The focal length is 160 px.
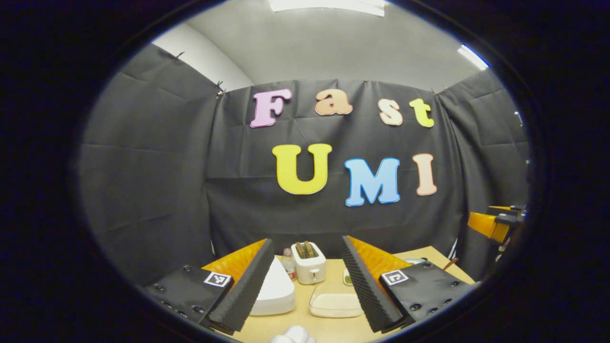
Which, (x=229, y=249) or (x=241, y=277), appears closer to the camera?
(x=241, y=277)

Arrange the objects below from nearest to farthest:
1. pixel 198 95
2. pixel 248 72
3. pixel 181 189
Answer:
pixel 181 189 → pixel 198 95 → pixel 248 72

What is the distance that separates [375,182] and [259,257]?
679mm

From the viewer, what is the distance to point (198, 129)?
76.8 centimetres

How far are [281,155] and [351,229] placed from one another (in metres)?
0.539

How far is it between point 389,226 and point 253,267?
77.9 cm

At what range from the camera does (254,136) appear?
30.57 inches

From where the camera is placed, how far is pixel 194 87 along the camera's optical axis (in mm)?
663

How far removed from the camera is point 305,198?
2.293ft

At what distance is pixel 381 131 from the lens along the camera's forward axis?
68.4cm

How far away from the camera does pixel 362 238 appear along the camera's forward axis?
0.671 metres

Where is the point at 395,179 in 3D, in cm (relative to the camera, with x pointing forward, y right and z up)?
(65.8, 44.8, -3.5)

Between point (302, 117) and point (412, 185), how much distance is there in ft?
2.338

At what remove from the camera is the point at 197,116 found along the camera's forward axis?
2.460ft

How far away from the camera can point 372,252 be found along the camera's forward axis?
0.329 ft

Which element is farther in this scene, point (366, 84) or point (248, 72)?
point (248, 72)

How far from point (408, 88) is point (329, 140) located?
70.8 cm

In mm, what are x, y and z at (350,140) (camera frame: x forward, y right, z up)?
(706, 227, 179)

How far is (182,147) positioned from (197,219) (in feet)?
1.587

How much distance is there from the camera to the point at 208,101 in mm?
835

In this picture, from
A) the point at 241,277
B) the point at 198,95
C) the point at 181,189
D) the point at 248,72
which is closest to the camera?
the point at 241,277

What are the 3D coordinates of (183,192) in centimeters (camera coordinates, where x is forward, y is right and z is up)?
(64.5, -67.8, -12.5)
